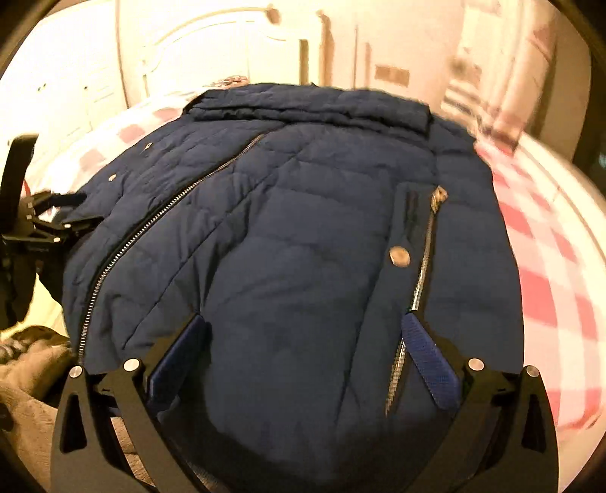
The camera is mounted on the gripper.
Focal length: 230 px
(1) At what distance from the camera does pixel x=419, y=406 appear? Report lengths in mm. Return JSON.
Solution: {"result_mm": 82}
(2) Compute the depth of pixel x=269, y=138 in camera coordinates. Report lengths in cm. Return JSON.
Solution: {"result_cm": 24.6}
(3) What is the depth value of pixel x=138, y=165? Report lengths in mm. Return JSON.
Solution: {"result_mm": 246}
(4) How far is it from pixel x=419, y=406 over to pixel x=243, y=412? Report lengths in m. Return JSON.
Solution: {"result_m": 0.081}
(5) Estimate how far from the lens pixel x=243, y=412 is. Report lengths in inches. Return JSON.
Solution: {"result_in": 3.3}
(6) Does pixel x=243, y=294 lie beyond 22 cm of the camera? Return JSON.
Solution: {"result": false}
